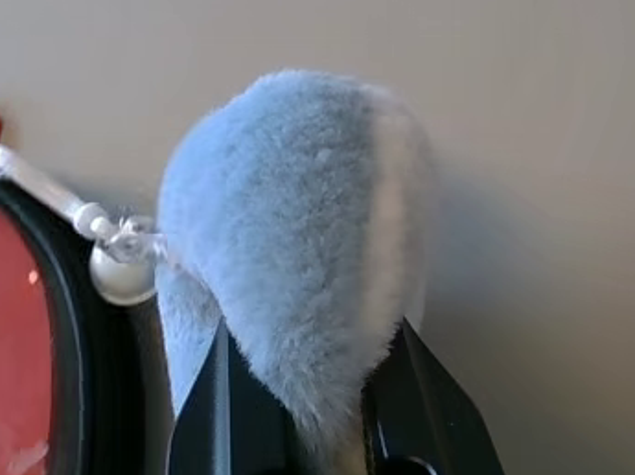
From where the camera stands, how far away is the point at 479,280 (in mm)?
188

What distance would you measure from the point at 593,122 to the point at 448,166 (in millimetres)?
40

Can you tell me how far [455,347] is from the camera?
185 mm

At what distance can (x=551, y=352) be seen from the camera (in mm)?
179

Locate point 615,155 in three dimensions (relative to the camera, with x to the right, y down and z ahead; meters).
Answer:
(0.078, -0.021, 0.192)

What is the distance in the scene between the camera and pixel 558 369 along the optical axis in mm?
178

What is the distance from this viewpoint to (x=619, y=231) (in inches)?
7.30

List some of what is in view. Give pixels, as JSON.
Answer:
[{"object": "short beaded chain", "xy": [74, 218]}]

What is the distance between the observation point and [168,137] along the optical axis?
0.22 m

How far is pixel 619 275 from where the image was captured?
18.2cm

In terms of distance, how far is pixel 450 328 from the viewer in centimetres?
18.6

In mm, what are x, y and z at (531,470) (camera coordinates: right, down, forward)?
(51, 56, 172)

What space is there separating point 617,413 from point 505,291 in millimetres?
39

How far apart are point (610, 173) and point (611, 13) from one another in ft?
0.16
